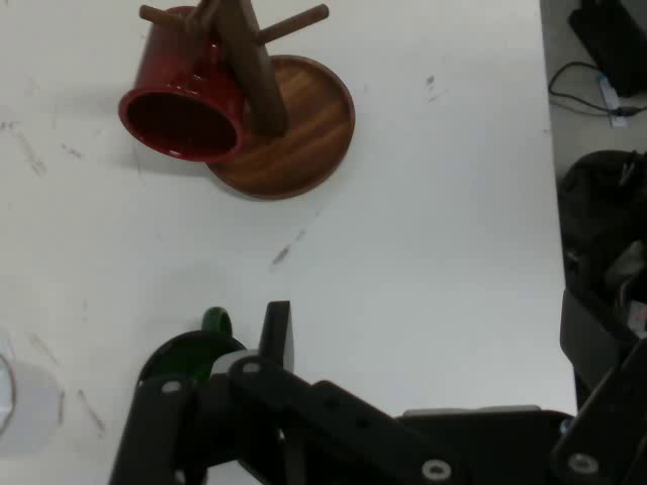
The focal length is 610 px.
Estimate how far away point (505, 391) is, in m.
0.487
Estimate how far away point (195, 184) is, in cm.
56.9
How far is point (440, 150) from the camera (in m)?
0.565
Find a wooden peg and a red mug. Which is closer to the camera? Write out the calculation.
Wooden peg: pixel (293, 24), depth ≈ 41.3 cm
Red mug: pixel (183, 106), depth ≈ 55.0 cm
Comparison: 41.3 < 55.0
Answer: wooden peg
